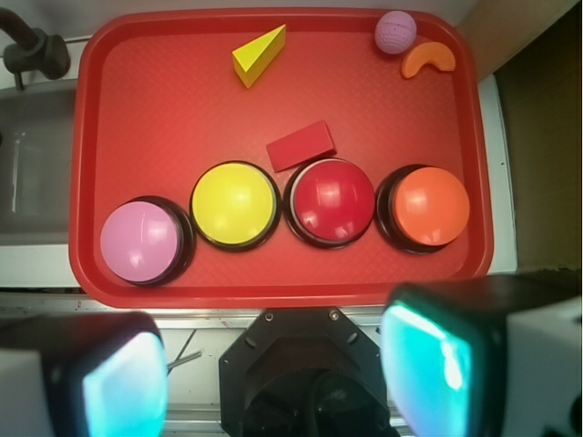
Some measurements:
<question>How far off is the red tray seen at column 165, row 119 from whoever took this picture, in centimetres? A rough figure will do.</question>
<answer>30 centimetres.</answer>
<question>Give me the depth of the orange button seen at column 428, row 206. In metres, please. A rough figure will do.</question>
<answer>0.26 metres.</answer>
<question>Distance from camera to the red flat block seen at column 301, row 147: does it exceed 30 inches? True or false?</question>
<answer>False.</answer>
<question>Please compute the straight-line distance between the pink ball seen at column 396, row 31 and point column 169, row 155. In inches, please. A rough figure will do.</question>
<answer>10 inches.</answer>
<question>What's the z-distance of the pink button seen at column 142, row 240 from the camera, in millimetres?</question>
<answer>255 millimetres.</answer>
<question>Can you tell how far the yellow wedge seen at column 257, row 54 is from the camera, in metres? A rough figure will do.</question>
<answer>0.28 metres.</answer>
